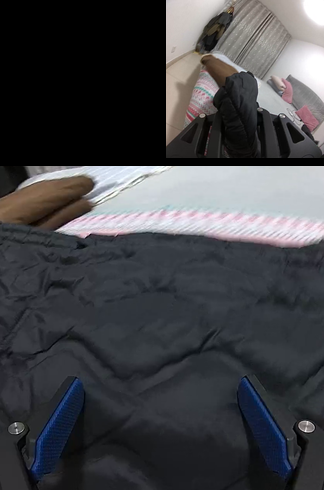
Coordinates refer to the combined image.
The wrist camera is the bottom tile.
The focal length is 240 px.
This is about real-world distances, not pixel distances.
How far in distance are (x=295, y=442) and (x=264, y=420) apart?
1.9cm

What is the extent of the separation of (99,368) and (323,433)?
12.5cm

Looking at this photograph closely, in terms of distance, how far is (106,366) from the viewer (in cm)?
14.5

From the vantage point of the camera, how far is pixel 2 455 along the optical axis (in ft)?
0.179

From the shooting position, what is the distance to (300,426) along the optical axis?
0.071m

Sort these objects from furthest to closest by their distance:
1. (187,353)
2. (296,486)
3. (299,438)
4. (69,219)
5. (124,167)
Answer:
(124,167) → (69,219) → (187,353) → (299,438) → (296,486)

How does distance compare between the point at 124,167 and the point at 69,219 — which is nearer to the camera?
the point at 69,219

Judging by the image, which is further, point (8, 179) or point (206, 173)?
point (8, 179)

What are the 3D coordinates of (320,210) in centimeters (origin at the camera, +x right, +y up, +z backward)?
(32.4, 23.4, -36.7)

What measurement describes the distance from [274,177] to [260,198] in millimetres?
219

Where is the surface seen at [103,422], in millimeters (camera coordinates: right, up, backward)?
(-31, -50, -119)

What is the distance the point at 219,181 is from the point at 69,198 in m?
0.371

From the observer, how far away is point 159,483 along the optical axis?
0.329 ft

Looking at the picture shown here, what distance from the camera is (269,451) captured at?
7.5 cm

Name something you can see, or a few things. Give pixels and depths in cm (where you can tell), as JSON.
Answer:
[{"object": "bed", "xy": [238, 182], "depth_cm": 50.1}, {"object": "black quilted jacket", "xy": [122, 322]}, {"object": "brown garment", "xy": [45, 198], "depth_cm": 41.1}]

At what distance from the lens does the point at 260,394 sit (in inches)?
3.74

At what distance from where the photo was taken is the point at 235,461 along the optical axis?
3.97 inches

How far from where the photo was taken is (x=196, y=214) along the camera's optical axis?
0.374m
